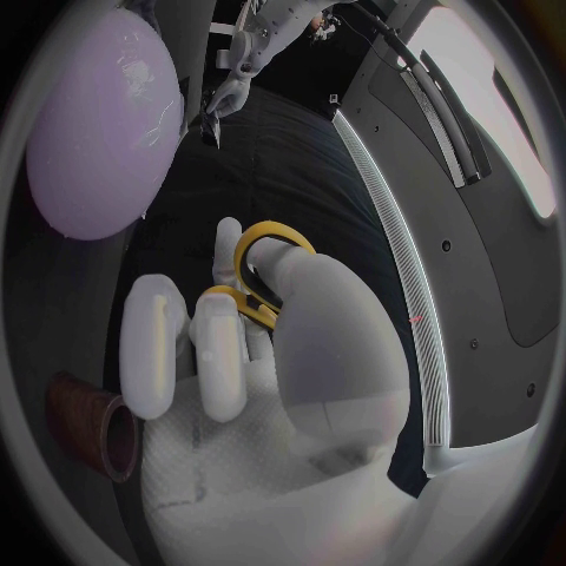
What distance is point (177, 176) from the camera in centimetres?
71.4

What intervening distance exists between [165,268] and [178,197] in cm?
32.9

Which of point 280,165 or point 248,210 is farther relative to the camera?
point 280,165

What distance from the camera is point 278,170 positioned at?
102.5 centimetres

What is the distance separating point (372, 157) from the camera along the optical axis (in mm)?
1436

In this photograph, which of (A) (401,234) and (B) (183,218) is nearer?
(B) (183,218)

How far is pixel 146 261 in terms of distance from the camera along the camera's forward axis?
20.95 inches

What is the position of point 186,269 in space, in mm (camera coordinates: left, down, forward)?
(376, -42, 588)

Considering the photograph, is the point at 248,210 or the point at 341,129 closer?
the point at 248,210

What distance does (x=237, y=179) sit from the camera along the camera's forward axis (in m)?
0.850

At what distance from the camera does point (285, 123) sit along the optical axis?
4.620 ft

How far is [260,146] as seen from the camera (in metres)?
1.056

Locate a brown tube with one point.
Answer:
(94,422)

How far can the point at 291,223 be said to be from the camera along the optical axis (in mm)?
886

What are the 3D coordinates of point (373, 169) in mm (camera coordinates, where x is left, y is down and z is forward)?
(-1057, -1011, 1419)

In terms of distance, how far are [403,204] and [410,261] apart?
432mm

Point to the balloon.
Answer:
[100, 124]

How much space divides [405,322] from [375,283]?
1.274ft

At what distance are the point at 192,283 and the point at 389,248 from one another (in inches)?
61.88

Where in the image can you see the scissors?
[264, 277]
